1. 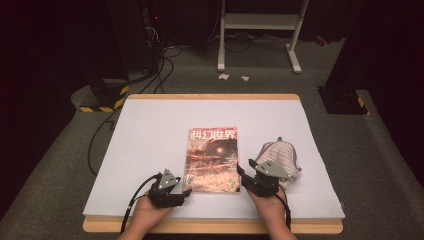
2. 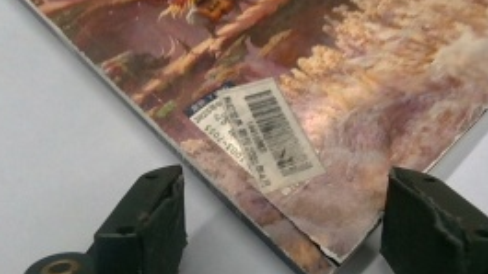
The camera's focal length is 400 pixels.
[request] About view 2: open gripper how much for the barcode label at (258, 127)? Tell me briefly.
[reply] The barcode label at (258, 127) has a width of 1.9 centimeters.
